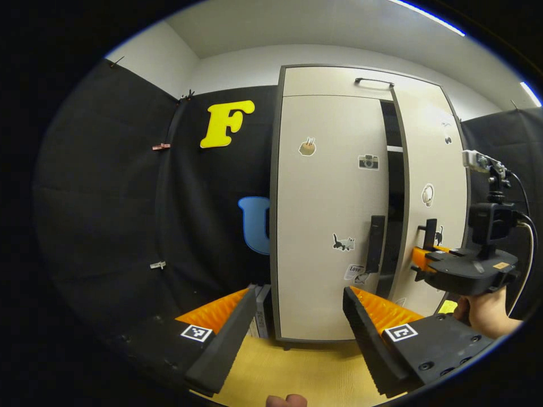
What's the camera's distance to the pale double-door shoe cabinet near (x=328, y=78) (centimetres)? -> The depth is 37.2 cm.
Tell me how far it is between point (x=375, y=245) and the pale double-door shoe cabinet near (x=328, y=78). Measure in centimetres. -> Around 49.9 cm, point to point.
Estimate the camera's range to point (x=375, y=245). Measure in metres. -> Estimated at 0.327 m.
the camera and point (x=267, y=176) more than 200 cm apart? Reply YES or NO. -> NO
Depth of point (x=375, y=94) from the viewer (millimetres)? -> Around 341 mm.
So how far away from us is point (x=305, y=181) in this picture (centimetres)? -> Its depth is about 39.6 cm.
